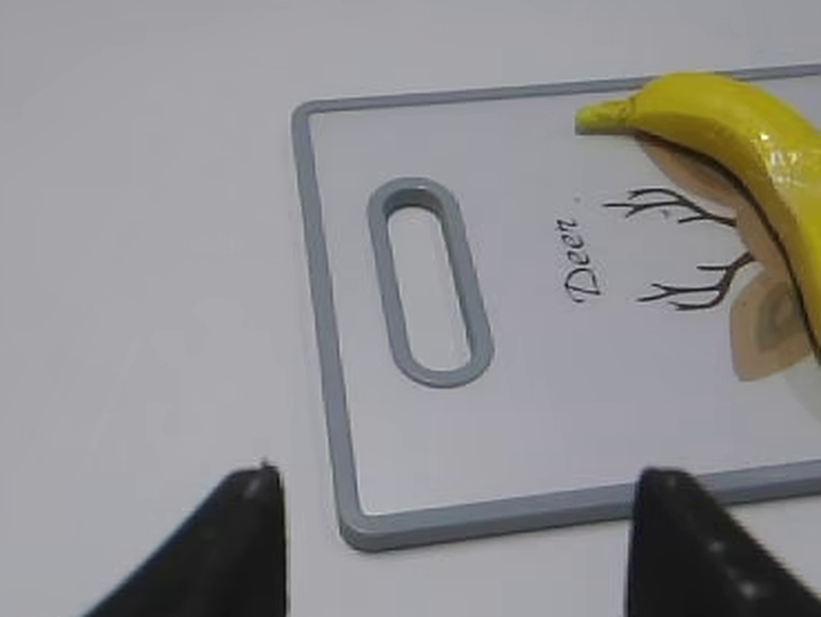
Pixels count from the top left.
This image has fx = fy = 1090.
**Question:** Give your best guess for how wide the handle located at (398,194) is.
**Answer:** Around 39 mm.

**Question:** Let me check the distance from the handle located at (398,194) to the board located at (620,289).
**Answer:** Around 105 mm.

